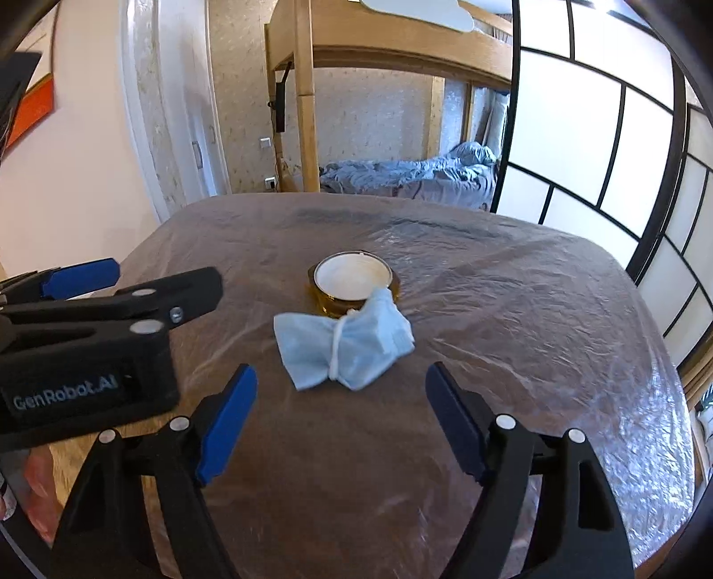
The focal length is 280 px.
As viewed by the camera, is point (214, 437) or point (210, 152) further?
point (210, 152)

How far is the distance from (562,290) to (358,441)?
23.7 centimetres

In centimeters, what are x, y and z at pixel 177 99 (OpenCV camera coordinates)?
(-52.3, -63.6, 57.0)

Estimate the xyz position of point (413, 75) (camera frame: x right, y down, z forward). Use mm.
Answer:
(670, -2127, 1890)

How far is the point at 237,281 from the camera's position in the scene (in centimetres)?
22.6

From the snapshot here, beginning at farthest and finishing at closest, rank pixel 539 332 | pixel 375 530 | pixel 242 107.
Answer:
pixel 242 107 > pixel 539 332 > pixel 375 530

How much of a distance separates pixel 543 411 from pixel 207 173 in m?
1.47

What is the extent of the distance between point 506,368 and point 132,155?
0.58 metres

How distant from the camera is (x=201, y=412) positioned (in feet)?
0.24

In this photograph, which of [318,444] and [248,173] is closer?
[318,444]

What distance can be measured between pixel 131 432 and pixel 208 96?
2.10 m

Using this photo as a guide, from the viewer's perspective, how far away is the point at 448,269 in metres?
0.23

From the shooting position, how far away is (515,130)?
0.76 meters

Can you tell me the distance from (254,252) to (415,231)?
0.541ft

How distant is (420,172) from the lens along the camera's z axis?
6.476 ft

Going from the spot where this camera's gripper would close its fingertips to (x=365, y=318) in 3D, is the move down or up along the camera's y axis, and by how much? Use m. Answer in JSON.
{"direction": "up", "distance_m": 0.027}

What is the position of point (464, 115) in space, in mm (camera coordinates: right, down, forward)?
(1272, -1932, 2176)

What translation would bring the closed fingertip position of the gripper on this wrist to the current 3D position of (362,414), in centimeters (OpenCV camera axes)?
(1.0, 2.6, 1.2)

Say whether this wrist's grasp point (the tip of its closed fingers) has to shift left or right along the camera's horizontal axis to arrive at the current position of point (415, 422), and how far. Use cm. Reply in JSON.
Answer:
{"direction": "right", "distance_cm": 3.9}

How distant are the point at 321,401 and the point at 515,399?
120 millimetres

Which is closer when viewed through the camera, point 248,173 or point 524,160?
point 524,160

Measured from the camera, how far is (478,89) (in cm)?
192.1

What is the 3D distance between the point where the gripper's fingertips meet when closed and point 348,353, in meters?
0.02

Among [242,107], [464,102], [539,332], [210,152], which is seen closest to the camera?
[539,332]

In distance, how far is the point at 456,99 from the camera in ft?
6.70

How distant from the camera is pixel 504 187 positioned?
947mm

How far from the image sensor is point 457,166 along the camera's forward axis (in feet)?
7.16
